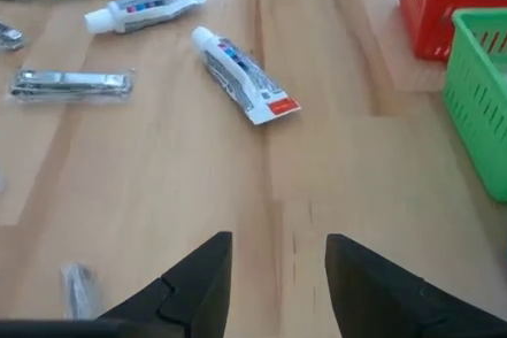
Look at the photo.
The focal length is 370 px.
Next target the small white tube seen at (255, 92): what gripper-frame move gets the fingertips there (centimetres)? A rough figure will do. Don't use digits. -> one centimetre left, three centimetres up, fifteen centimetres forward
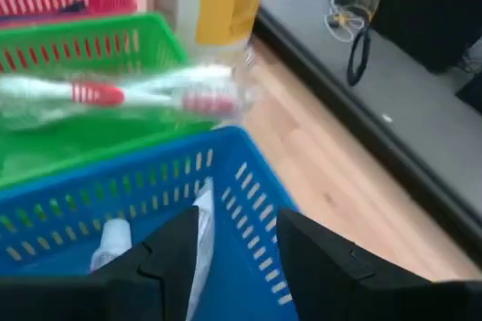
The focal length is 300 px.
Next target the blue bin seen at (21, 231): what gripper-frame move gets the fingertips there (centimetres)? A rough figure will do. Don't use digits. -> ten centimetres left, two centimetres down, three centimetres forward
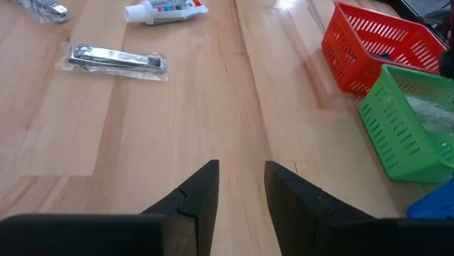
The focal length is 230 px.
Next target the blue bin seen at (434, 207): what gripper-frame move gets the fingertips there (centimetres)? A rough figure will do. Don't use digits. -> fifteen centimetres right, six centimetres down, five centimetres forward
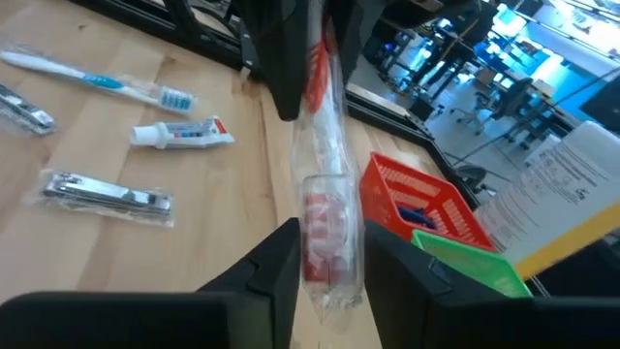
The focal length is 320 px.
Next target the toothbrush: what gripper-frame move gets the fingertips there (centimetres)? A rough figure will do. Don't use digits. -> fifteen centimetres left, one centimetre up, twenty-four centimetres forward
